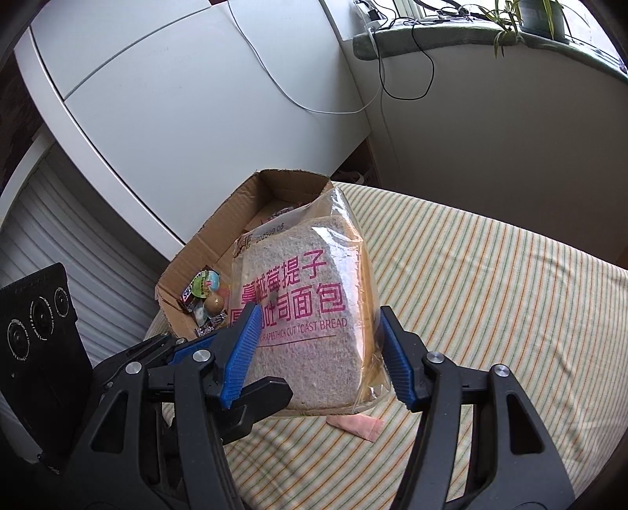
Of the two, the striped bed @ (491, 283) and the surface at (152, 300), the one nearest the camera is the striped bed @ (491, 283).
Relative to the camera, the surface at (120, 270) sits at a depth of 40.4 cm.
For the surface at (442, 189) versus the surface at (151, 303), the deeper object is the surface at (442, 189).
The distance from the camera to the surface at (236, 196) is 36.7 cm.
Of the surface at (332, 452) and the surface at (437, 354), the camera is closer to the surface at (437, 354).
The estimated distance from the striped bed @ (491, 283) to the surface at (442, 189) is 56.3 cm.
